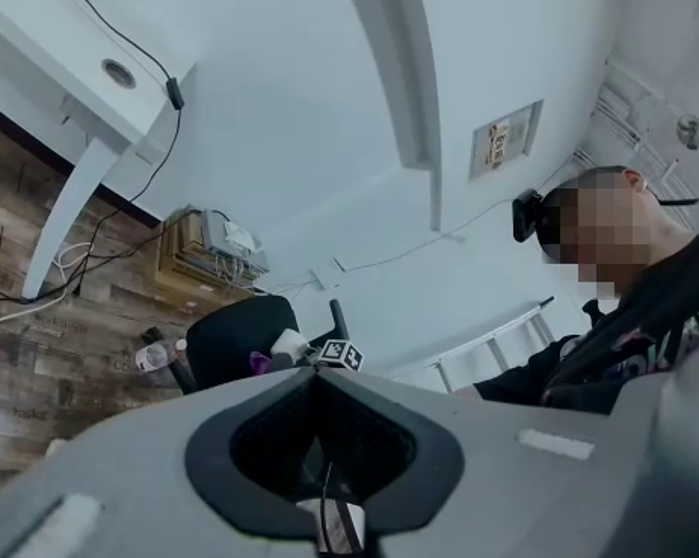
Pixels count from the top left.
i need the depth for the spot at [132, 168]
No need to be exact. around 60 cm
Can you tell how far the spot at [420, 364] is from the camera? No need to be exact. around 148 cm
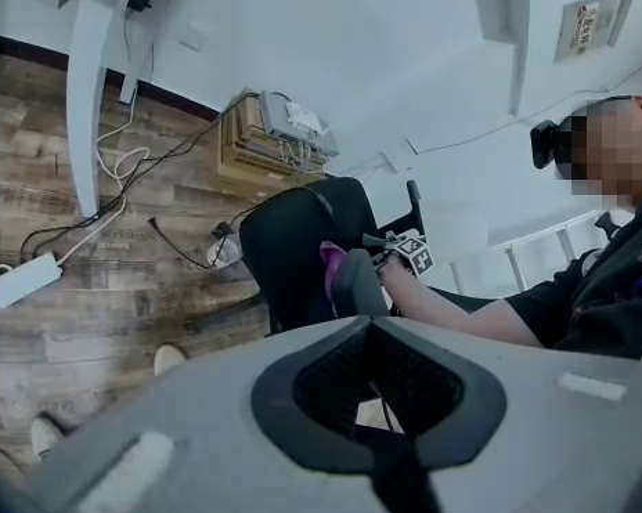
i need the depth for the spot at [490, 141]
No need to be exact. around 100 cm
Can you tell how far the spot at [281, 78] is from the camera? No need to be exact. around 70 cm
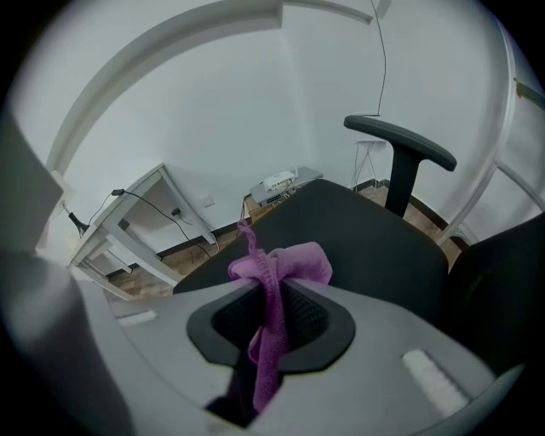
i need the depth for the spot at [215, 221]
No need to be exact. around 99 cm
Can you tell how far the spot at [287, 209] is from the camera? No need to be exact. around 32 cm
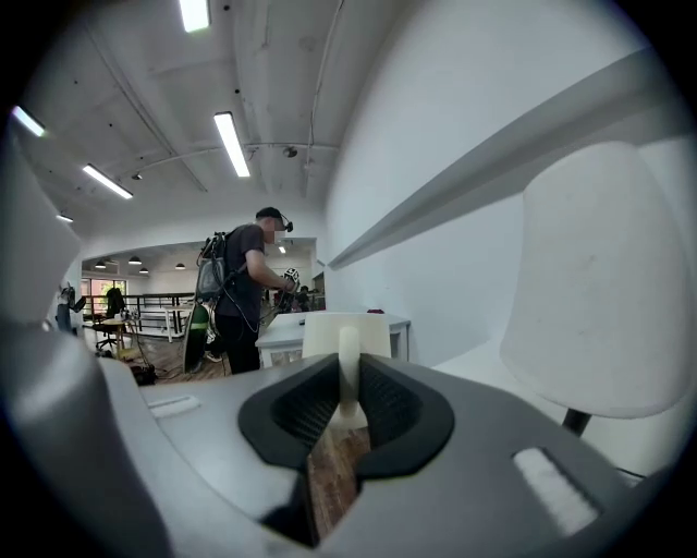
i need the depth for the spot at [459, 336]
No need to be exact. around 70 cm
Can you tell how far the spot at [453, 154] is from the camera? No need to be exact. around 50 cm
